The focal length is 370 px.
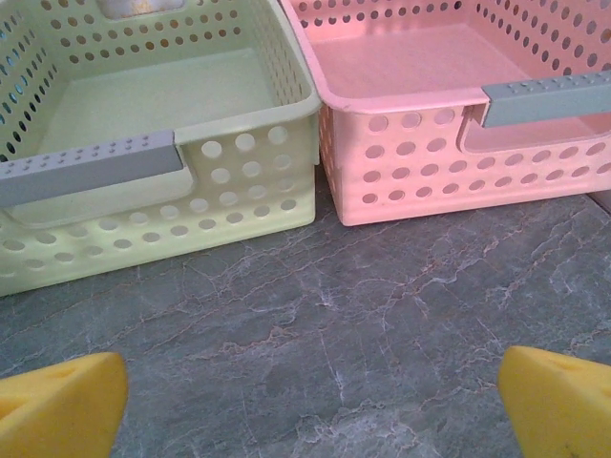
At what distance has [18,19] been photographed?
0.316m

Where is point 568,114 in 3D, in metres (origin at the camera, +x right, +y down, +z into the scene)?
(0.107, -0.046, 0.152)

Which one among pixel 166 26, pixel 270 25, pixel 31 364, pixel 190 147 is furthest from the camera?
pixel 166 26

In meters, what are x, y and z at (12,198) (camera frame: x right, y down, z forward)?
(-0.113, -0.010, 0.140)

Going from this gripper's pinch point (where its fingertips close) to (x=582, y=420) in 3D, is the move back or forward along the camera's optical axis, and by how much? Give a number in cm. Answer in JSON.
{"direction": "back", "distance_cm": 2.7}

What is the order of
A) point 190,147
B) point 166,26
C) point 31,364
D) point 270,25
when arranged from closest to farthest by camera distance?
1. point 190,147
2. point 31,364
3. point 270,25
4. point 166,26

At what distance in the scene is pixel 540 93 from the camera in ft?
0.473

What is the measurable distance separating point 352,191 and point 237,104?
172 mm

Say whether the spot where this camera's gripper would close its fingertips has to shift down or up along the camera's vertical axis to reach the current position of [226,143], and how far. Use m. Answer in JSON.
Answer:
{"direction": "up", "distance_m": 0.069}

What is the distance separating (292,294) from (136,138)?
0.101 m

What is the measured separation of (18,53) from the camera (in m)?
0.304

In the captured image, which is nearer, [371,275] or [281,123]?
[281,123]

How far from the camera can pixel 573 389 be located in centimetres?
6.9

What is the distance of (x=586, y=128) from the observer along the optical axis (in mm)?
265

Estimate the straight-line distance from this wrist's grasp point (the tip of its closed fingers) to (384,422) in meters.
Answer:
0.073

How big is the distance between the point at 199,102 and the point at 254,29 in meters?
0.090

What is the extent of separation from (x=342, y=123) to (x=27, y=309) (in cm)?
18.9

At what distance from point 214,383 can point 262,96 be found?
23.6cm

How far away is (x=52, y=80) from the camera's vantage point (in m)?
0.338

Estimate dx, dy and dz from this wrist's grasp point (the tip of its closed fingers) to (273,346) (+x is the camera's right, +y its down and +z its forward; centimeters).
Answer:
(-1.7, 2.0, 7.8)

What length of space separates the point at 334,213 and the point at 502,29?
26.6cm

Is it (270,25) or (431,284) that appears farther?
(270,25)

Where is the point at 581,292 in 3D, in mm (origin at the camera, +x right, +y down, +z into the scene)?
(130, 32, 177)

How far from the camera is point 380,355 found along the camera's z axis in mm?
164

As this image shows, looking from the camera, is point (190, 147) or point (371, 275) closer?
point (190, 147)

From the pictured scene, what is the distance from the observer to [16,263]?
0.592 feet

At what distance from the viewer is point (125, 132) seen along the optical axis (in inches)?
11.63
